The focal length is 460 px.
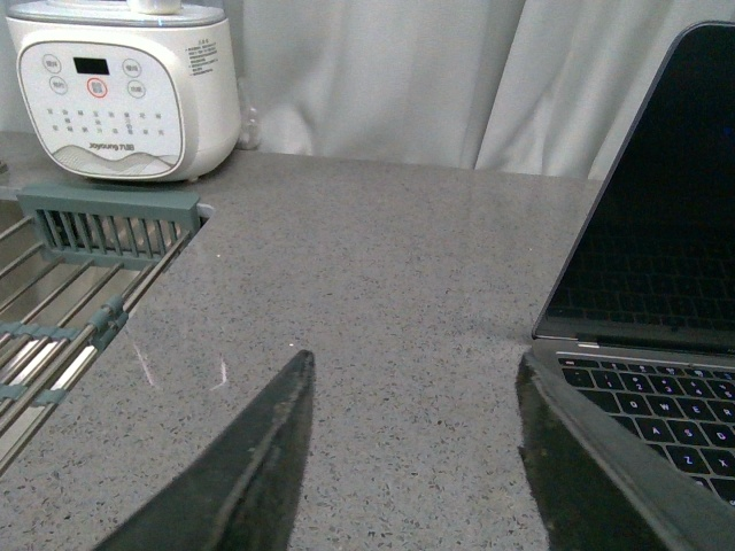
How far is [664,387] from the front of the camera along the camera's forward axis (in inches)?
12.08

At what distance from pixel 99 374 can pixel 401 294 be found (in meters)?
0.23

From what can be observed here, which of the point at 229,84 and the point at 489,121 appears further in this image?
the point at 489,121

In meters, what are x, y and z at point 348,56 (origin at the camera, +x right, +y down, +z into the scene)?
(-0.024, -0.288, 0.581)

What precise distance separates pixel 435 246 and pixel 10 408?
0.36 meters

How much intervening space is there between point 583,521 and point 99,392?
294mm

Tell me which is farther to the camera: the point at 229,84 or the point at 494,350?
the point at 229,84

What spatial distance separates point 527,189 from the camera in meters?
0.59

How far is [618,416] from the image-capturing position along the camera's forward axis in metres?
0.28

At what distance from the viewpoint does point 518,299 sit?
1.283 feet

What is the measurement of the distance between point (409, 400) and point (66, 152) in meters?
0.45

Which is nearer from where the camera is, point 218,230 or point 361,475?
point 361,475

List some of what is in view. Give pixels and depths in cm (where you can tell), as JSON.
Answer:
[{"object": "speckled grey stone countertop", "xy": [402, 288], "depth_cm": 39.3}, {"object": "white Joyoung appliance", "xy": [120, 92], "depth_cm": 45.0}, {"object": "metal-barred rack", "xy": [68, 288]}]

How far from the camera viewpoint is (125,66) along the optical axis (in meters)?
0.44

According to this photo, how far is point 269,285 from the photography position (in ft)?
1.26

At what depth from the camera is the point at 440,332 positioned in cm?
34.8

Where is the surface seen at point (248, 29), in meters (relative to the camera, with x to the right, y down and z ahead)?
(-0.154, -0.328, 0.589)

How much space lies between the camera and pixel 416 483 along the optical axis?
243 mm
